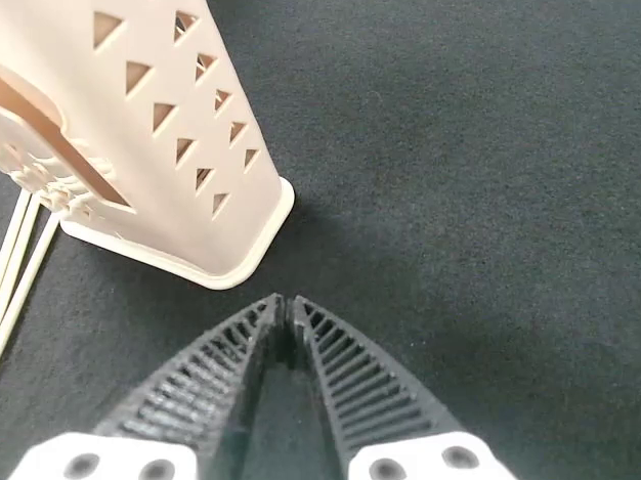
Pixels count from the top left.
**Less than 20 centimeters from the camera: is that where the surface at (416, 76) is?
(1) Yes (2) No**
(2)

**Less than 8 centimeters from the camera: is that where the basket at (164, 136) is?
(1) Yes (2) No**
(2)

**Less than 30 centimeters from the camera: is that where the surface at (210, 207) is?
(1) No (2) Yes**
(2)

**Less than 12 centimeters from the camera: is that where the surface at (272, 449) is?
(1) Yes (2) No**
(2)

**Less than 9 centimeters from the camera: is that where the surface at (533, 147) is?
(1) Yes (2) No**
(2)

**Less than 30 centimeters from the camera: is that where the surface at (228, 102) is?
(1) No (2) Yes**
(2)

